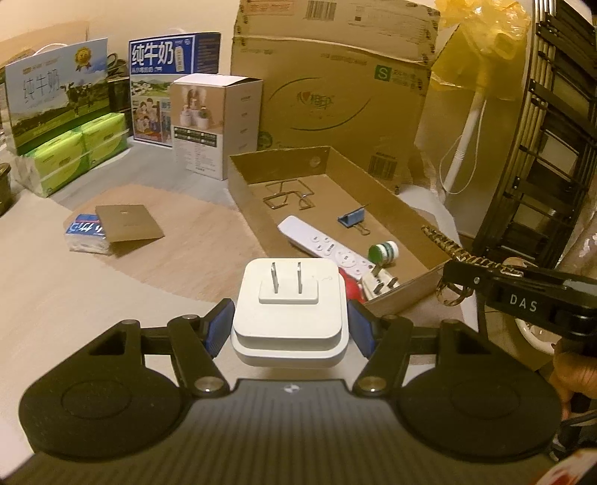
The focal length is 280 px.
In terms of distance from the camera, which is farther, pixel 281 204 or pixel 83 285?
pixel 281 204

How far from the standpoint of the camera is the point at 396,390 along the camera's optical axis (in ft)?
0.187

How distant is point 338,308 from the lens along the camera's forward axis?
0.129 metres

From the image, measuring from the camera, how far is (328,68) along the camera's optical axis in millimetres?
444

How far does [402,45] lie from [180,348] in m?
0.531

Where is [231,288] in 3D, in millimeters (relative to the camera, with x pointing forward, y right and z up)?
(319, -70, -61)

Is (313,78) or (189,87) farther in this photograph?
(313,78)

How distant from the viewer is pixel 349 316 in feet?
0.429

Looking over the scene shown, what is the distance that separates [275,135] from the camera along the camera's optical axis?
56.4cm

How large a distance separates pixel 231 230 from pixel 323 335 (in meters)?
0.304

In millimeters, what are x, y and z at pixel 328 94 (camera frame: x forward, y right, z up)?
(475, 70, 269)

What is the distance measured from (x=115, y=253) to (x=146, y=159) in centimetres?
30.7

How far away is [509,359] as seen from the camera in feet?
0.187

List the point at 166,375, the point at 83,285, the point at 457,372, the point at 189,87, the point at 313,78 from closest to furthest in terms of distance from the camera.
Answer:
the point at 457,372
the point at 166,375
the point at 83,285
the point at 189,87
the point at 313,78

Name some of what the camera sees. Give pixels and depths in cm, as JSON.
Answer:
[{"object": "blue tissue pack", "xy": [83, 231], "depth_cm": 30.8}, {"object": "table", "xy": [55, 291], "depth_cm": 25.9}, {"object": "white remote control", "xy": [325, 247], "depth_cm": 36.9}, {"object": "brown card", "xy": [128, 221], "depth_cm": 34.9}, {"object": "white plug adapter", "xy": [288, 298], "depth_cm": 13.1}, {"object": "shallow cardboard tray", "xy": [242, 187], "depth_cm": 39.5}]

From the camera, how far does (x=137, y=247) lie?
34.5 centimetres

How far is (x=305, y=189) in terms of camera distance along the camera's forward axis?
19.98 inches

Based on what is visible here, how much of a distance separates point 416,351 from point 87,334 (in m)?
0.312
